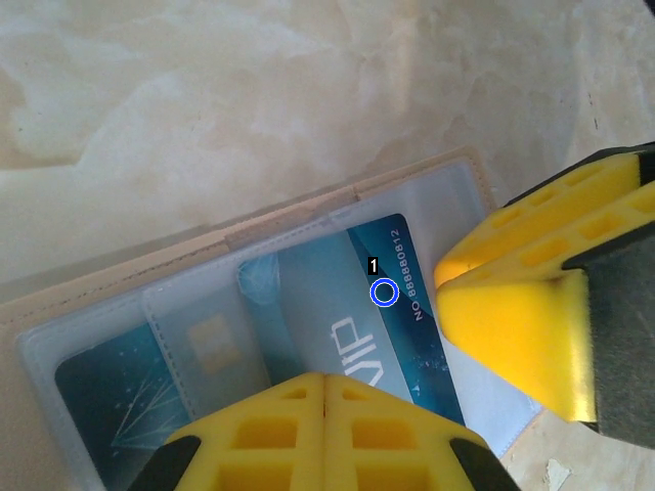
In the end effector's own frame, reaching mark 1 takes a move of 17 millimeters to the right, 11 millimeters up and 29 millimeters forward.
